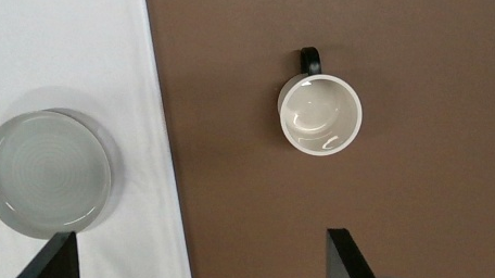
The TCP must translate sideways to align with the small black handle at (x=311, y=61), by 11.2 cm right.
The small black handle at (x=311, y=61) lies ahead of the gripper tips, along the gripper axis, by 35.6 cm.
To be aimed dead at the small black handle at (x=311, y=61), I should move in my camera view up.
